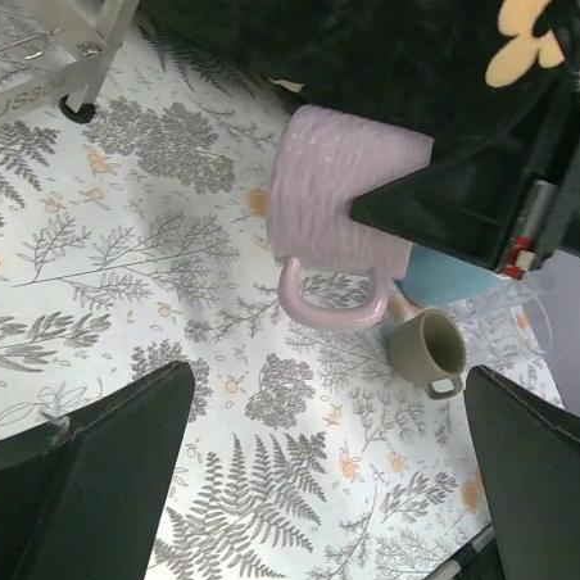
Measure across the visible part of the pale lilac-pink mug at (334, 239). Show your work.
True span ≈ 12.2 cm
Endpoints: (316, 328), (360, 118)
Span in pixels = √((360 - 316)² + (328 - 118)²) = 215 px
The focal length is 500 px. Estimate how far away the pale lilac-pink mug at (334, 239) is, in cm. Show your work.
Distance = focal length · true span / span in pixels = 500 · 12.2 / 215 = 28.4 cm
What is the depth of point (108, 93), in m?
0.391
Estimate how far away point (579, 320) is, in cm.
73.9
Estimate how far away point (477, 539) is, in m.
0.481
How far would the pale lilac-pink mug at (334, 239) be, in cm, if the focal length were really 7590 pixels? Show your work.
Distance = focal length · true span / span in pixels = 7590 · 12.2 / 215 = 430.7 cm
